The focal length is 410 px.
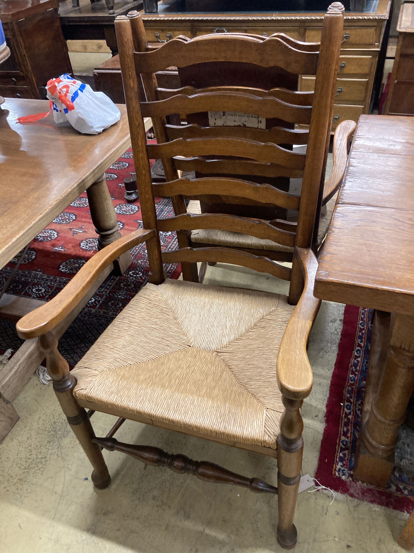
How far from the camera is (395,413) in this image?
107cm

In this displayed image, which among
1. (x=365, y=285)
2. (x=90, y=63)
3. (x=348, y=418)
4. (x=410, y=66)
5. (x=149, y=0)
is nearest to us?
(x=365, y=285)

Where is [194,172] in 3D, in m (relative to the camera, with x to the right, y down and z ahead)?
(-0.04, -0.37, 1.45)

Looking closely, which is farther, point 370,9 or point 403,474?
point 370,9

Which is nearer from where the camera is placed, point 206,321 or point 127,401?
point 127,401

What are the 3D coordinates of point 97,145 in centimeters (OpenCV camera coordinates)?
(-41, -49, 154)

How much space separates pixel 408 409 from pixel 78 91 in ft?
5.39

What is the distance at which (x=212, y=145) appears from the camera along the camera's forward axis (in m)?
1.10

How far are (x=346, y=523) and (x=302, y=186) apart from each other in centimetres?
97

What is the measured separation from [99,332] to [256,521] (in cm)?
98

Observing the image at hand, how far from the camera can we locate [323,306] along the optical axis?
1854mm

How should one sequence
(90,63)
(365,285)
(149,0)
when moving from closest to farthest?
(365,285) < (149,0) < (90,63)

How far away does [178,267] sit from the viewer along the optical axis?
2.10m

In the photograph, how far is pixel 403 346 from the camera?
3.09 ft

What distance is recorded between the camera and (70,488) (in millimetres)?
1314

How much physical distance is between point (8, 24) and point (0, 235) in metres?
2.86

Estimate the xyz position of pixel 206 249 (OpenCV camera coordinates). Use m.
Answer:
(0.00, -0.09, 1.30)

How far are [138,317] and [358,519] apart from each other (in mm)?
869

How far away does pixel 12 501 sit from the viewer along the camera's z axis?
1299 millimetres

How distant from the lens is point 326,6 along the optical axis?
279 centimetres

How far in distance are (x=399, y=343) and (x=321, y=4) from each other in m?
2.77

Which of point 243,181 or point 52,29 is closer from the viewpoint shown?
point 243,181

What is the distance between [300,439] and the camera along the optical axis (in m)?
0.89
